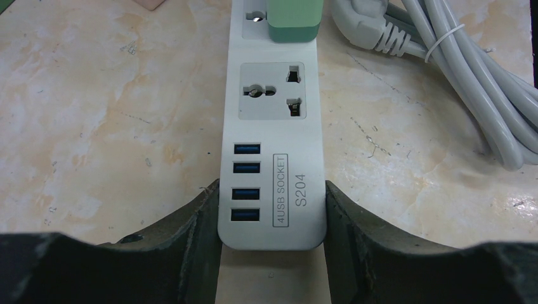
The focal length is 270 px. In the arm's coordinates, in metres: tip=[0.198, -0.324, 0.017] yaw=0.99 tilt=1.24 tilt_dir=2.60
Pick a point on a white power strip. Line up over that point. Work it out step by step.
White power strip: at (271, 197)
Spot straight below the gripper: (273, 187)
Error right in the picture: about 0.001 m
Error up in the picture: about -0.011 m
Picture right, in the arm's axes = (cos(yaw), sin(yaw)) = (cos(0.99), sin(0.99)) = (0.549, 0.836)
Picture up, in the arm's axes = (-sin(yaw), cos(yaw)) = (-0.836, 0.549)
Move = error right * picture right + error up * picture up = 0.001 * (0.549, 0.836) + (-0.011) * (-0.836, 0.549) = (0.010, -0.005) m
New position = tip + move = (0.198, -0.324) + (0.010, -0.005) = (0.208, -0.329) m
Length of the move = sqrt(0.010^2 + (-0.005)^2) = 0.011 m
Lined up before moving (within 0.02 m)? 0.011 < 0.02, so yes
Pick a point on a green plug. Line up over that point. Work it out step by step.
Green plug: at (294, 15)
Spot straight below the gripper: (273, 187)
Error right in the picture: about 0.014 m
Error up in the picture: about 0.076 m
Picture right, in the arm's axes = (cos(yaw), sin(yaw)) = (cos(0.99), sin(0.99)) = (0.549, 0.836)
Picture up, in the arm's axes = (-sin(yaw), cos(yaw)) = (-0.836, 0.549)
Move = error right * picture right + error up * picture up = 0.014 * (0.549, 0.836) + 0.076 * (-0.836, 0.549) = (-0.056, 0.053) m
New position = tip + move = (0.198, -0.324) + (-0.056, 0.053) = (0.142, -0.271) m
Length of the move = sqrt((-0.056)^2 + 0.053^2) = 0.077 m
Lined up before moving (within 0.02 m)? 0.077 >= 0.02, so no
